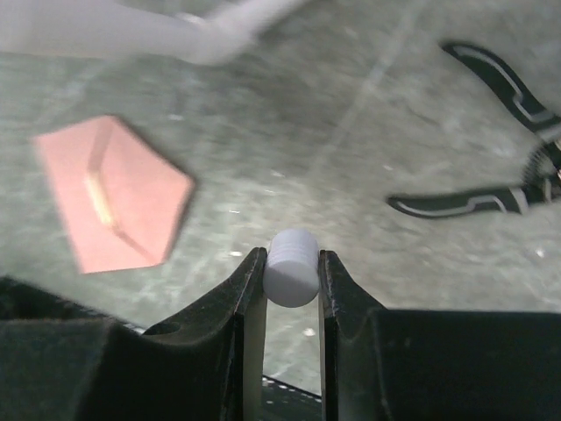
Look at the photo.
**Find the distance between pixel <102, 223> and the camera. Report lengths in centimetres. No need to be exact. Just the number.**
44

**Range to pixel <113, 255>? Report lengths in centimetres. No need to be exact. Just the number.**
45

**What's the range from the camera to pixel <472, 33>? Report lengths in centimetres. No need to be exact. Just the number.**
26

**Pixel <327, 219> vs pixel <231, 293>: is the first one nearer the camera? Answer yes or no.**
no

